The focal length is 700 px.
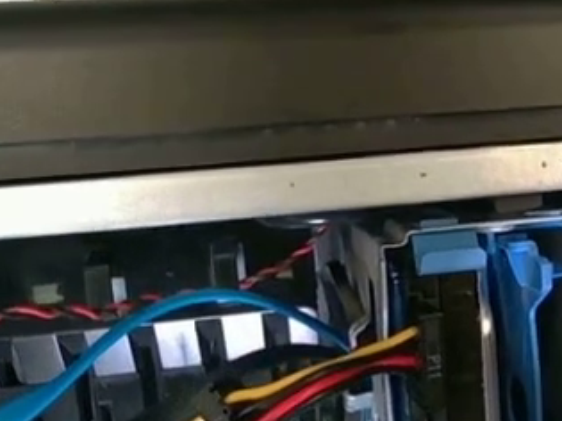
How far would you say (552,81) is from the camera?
0.148 metres

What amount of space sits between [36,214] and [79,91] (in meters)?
0.026

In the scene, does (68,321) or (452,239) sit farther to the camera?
(68,321)

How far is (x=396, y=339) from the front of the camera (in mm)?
158

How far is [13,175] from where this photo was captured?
0.151 m

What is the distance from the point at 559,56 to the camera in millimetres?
148

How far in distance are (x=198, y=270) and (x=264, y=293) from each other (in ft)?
0.068

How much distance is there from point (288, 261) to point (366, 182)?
71 millimetres

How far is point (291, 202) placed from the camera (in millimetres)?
151

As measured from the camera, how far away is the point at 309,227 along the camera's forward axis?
216mm

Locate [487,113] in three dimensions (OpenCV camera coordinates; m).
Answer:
(0.045, -0.021, 0.149)

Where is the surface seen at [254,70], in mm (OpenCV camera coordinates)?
(-5, -29, 148)

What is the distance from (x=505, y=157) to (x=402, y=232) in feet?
0.108

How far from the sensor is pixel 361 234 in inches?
7.87

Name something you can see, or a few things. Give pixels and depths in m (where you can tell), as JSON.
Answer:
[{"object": "disk", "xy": [464, 380], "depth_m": 0.172}, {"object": "light blue flat data cable", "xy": [93, 361]}]

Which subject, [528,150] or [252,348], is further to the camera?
[252,348]

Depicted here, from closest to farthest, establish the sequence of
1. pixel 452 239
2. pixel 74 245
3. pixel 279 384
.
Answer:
pixel 279 384, pixel 452 239, pixel 74 245

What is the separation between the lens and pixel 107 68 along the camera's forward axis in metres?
0.149
